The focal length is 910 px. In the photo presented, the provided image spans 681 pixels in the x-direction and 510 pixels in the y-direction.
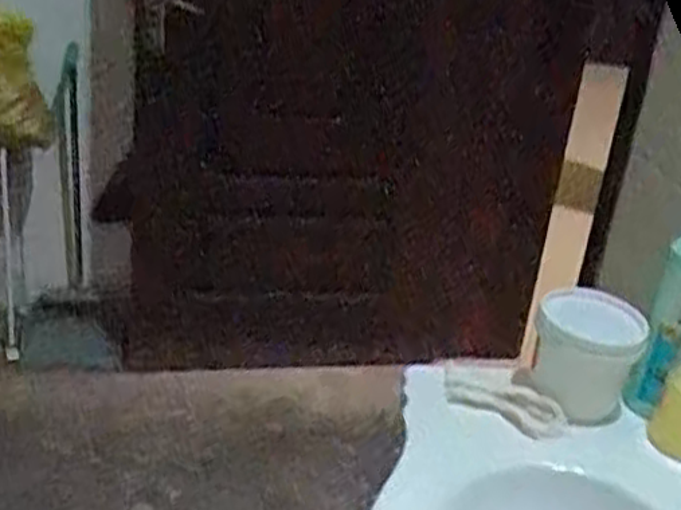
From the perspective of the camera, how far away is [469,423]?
1.063 meters

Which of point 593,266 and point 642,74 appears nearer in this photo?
point 642,74

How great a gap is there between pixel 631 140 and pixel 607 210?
133 millimetres

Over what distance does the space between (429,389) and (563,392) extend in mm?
157

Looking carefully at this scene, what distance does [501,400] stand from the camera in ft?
3.482

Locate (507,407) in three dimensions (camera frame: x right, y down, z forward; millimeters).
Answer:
(194, 177, 1059)

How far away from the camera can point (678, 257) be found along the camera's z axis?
1.037m

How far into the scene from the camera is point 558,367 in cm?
105.9

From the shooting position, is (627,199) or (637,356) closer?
(637,356)

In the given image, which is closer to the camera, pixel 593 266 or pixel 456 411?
pixel 456 411

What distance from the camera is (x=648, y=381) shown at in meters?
1.078

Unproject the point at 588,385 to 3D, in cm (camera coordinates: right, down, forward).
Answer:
(29.1, 15.4, 106.7)

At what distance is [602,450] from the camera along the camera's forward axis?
3.388ft

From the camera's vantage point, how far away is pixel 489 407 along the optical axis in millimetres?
1066

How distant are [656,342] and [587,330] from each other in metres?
0.083

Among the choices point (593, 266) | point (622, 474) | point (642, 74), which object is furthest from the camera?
point (593, 266)

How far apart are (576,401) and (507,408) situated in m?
0.088

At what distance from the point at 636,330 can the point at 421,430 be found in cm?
27.5

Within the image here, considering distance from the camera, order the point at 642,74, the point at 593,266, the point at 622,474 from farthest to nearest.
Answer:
the point at 593,266 → the point at 642,74 → the point at 622,474

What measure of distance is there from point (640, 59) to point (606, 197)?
0.740ft

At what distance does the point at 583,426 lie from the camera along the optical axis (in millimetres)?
1087

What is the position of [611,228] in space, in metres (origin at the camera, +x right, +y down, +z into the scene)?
(0.419, -0.040, 1.406)

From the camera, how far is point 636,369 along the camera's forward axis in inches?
42.20
